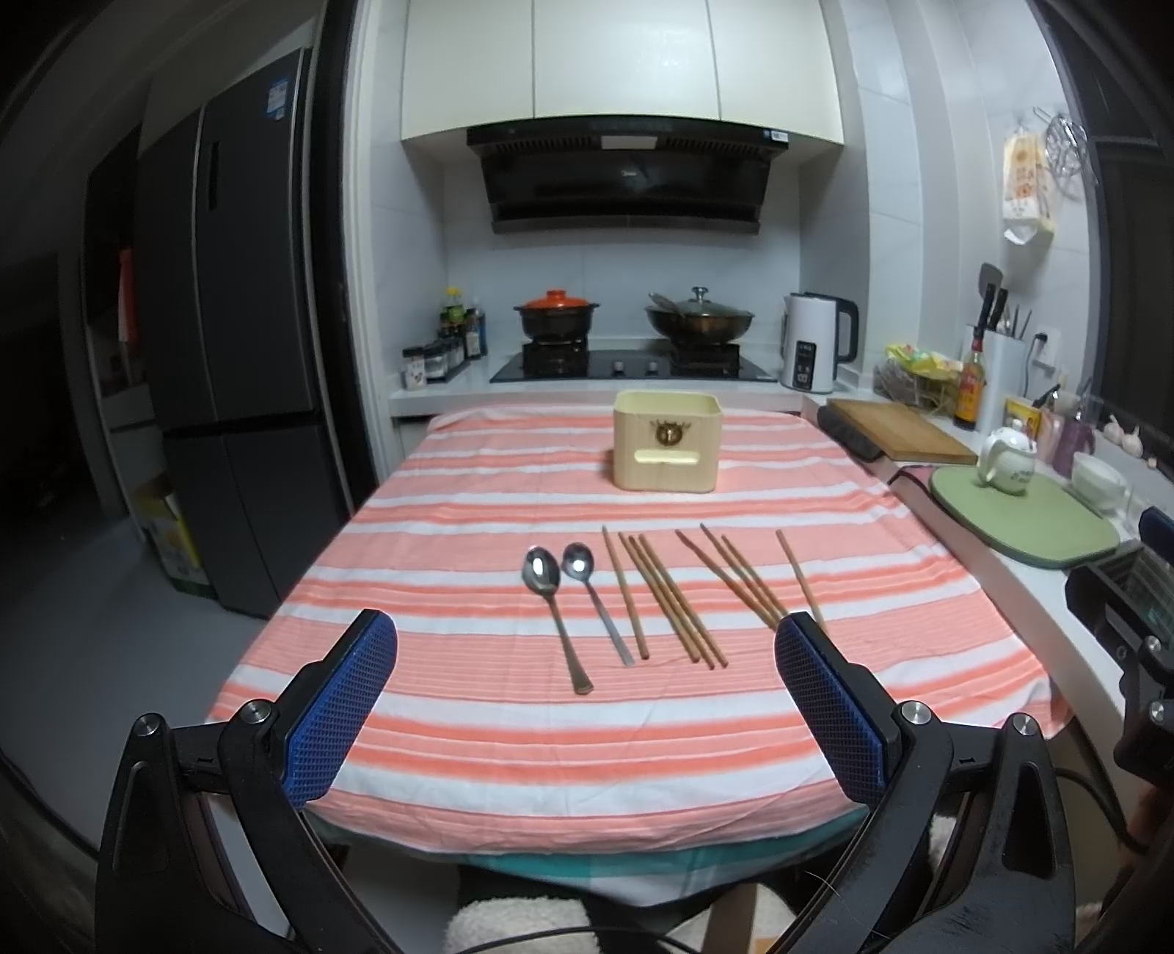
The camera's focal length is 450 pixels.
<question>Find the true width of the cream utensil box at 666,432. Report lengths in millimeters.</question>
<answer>157</answer>
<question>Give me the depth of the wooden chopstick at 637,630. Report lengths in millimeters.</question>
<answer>419</answer>
